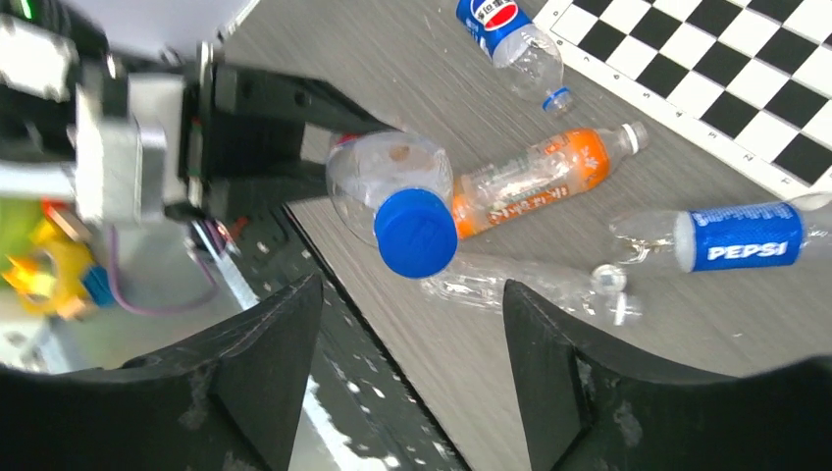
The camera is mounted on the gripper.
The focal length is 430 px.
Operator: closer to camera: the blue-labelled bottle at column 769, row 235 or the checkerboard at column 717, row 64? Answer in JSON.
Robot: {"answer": "blue-labelled bottle"}
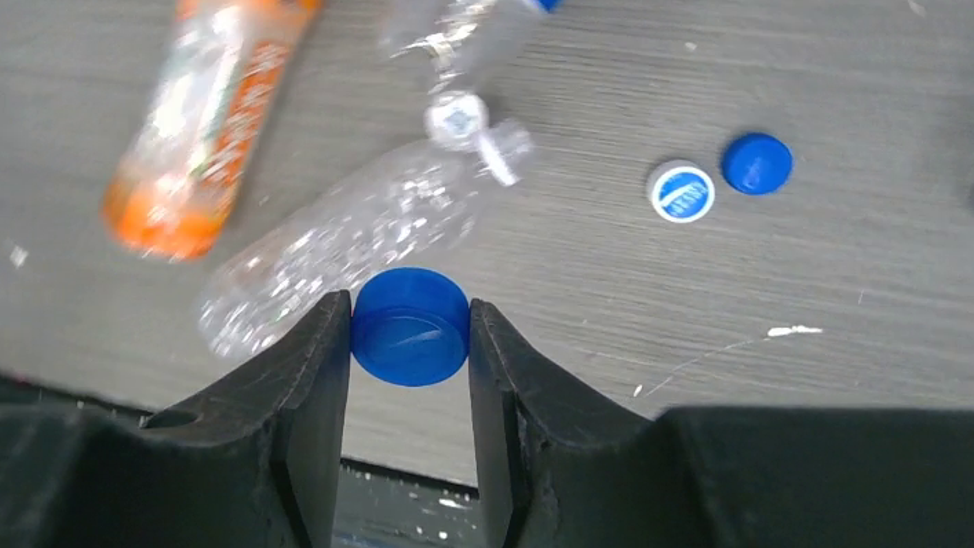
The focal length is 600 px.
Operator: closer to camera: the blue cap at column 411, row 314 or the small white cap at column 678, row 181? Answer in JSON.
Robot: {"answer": "blue cap"}
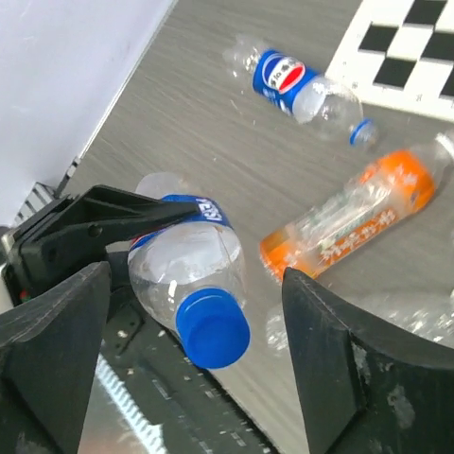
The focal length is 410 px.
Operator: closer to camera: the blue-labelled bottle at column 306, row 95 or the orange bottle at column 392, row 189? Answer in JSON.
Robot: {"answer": "orange bottle"}
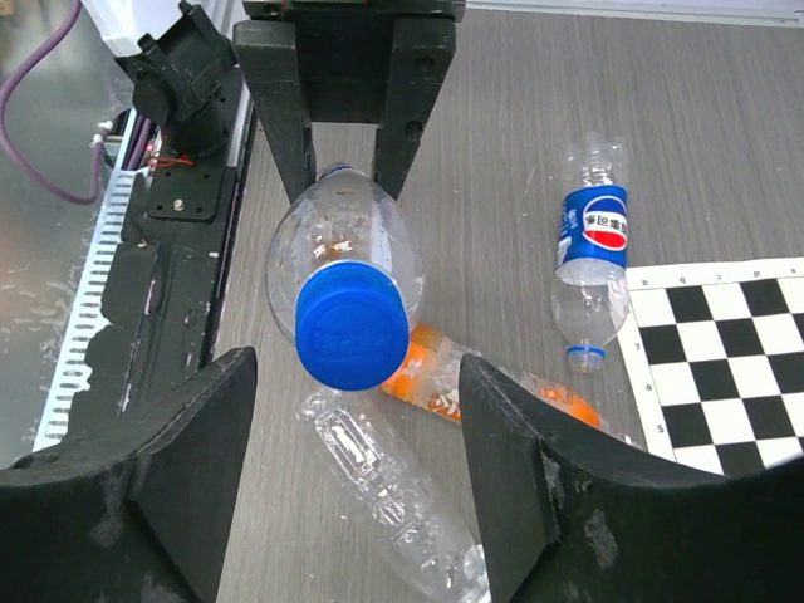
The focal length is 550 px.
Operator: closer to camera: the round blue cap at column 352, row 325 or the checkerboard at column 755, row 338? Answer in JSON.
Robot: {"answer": "round blue cap"}
